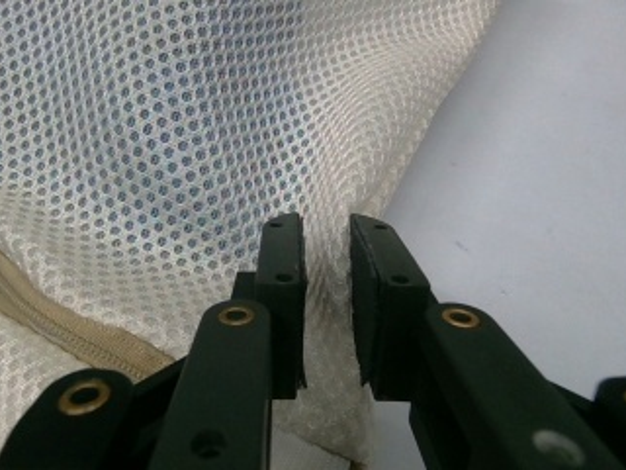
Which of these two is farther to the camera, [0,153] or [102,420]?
[0,153]

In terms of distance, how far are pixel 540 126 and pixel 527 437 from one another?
0.169 meters

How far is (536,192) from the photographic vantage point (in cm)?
16.5

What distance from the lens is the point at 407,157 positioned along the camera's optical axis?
14.4 cm

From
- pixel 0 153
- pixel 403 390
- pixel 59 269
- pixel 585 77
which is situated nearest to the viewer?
pixel 403 390

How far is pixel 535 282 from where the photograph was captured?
0.143 meters

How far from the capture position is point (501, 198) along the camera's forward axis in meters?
0.163

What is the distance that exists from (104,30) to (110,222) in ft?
0.189

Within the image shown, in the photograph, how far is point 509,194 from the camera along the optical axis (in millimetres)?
164

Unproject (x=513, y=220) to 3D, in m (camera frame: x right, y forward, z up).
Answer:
(0.072, 0.157, 0.005)

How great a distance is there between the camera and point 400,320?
7.6cm

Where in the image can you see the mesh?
(118, 126)

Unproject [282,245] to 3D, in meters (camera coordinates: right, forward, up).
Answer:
(-0.007, 0.090, -0.002)

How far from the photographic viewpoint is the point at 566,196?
0.538 feet

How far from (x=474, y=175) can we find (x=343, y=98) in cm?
6.7

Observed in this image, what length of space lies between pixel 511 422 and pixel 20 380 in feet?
0.335

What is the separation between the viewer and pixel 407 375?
78 mm

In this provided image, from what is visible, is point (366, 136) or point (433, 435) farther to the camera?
point (366, 136)
